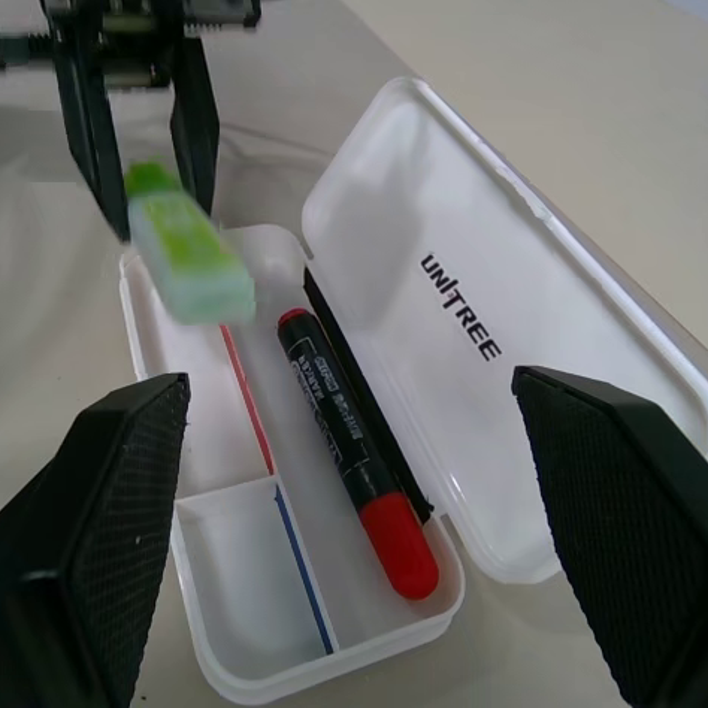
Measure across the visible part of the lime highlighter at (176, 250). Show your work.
Actual size ~ 2.6 cm
Endpoints: (146, 268), (214, 229)
Apparent size = sqrt((214 - 146)**2 + (268 - 229)**2) = 78 px
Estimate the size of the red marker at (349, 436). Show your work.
Actual size ~ 13.3 cm
Endpoints: (290, 311), (425, 596)
Apparent size = sqrt((425 - 290)**2 + (596 - 311)**2) = 315 px
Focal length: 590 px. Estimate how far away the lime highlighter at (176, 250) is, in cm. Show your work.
Depth = focal length * actual size / apparent size = 590 * 2.6 / 78 = 19.7 cm
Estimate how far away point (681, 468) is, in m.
0.07
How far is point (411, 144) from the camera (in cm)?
26.3
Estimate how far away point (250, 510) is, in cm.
22.7
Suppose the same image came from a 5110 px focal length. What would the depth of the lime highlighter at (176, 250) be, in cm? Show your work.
Depth = focal length * actual size / apparent size = 5110 * 2.6 / 78 = 170.3 cm
